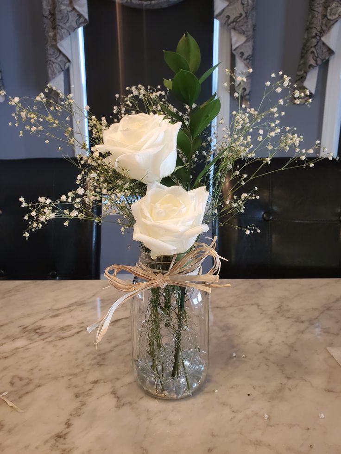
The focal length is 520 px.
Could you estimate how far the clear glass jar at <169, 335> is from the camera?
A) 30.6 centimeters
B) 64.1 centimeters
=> B)
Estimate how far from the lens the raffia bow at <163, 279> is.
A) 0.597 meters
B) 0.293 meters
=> A)
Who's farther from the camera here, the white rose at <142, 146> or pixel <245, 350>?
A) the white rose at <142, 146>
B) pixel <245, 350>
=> B)
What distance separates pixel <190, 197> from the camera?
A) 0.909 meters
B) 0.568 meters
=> B)
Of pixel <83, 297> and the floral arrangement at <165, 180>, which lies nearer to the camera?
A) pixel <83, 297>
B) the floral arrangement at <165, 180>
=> B)
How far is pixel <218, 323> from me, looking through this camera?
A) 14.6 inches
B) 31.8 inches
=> B)
